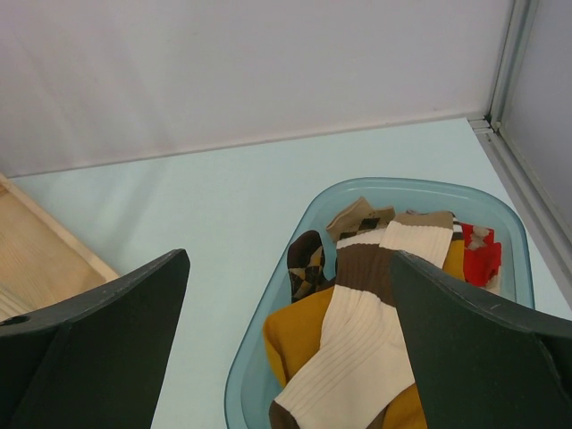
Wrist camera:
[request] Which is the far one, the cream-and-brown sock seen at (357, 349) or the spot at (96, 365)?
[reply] cream-and-brown sock seen at (357, 349)
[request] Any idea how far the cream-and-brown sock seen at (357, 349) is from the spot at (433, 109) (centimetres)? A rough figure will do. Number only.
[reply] 55
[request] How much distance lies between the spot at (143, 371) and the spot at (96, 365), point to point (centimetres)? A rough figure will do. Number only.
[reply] 3
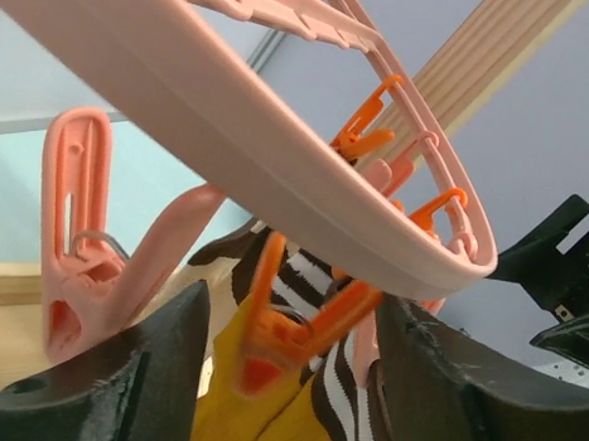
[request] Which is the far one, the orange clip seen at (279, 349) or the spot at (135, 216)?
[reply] spot at (135, 216)
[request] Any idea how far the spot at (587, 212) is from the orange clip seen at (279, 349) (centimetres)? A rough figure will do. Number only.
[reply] 41
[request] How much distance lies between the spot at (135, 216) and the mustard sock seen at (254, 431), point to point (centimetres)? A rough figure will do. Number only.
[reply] 45
